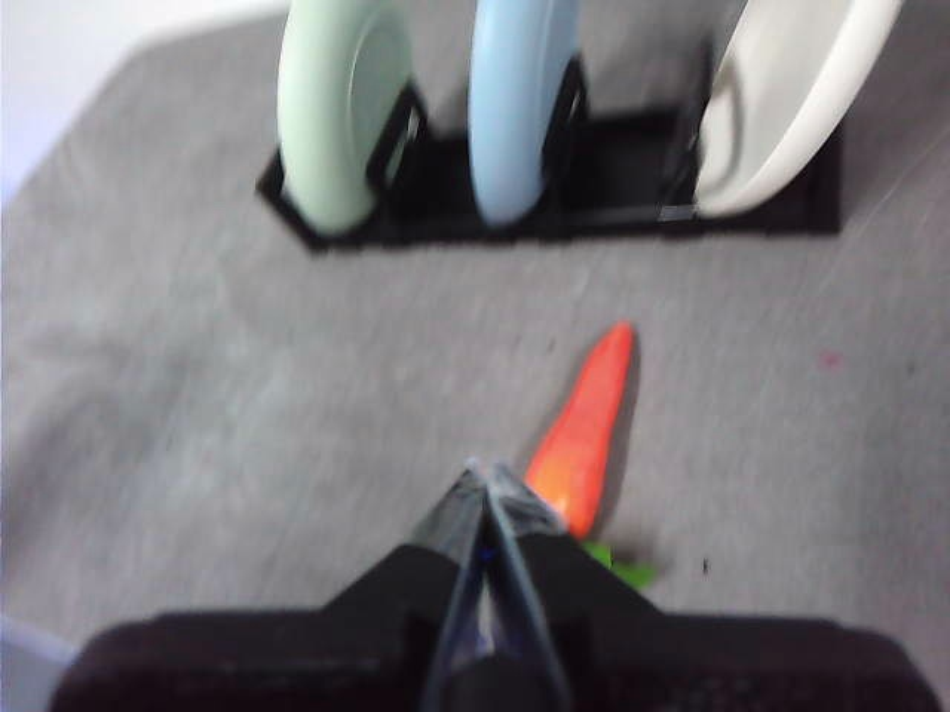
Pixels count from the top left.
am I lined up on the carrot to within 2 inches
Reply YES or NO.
NO.

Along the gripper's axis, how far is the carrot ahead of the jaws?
7.1 inches.

